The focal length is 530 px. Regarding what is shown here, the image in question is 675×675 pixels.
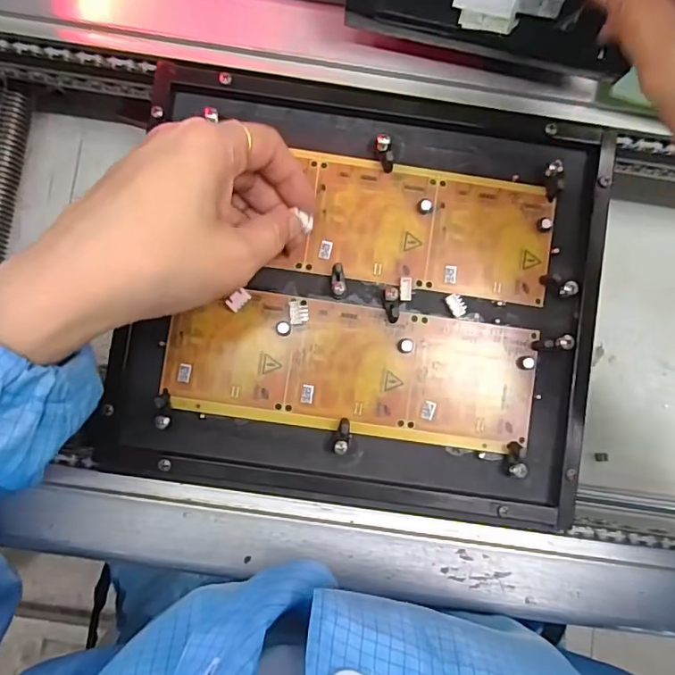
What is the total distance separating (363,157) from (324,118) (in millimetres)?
34

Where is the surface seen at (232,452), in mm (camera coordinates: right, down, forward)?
(-60, 65, 303)

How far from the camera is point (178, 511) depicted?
0.298 metres

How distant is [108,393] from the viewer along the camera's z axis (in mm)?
300

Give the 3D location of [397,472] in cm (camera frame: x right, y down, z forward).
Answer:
(3.5, 7.8, 30.8)

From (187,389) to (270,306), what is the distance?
6.8 centimetres

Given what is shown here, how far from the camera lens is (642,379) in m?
0.407

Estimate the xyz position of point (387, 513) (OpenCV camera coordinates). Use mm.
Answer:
(28, 101, 305)

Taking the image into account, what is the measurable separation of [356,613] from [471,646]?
48 millimetres

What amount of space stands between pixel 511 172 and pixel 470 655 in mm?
254

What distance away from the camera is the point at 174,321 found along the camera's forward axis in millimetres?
309

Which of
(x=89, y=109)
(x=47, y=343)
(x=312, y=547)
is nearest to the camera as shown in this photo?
(x=47, y=343)

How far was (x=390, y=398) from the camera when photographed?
12.21 inches

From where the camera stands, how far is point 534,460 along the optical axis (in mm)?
310

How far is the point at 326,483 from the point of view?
0.304 meters

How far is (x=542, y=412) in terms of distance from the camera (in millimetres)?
312

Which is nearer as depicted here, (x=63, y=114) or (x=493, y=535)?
(x=493, y=535)

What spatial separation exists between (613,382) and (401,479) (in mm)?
220

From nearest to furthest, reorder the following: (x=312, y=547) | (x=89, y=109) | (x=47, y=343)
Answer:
1. (x=47, y=343)
2. (x=312, y=547)
3. (x=89, y=109)

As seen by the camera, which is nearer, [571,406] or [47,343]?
[47,343]

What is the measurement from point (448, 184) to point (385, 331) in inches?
3.77

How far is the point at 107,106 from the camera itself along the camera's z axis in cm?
40.4
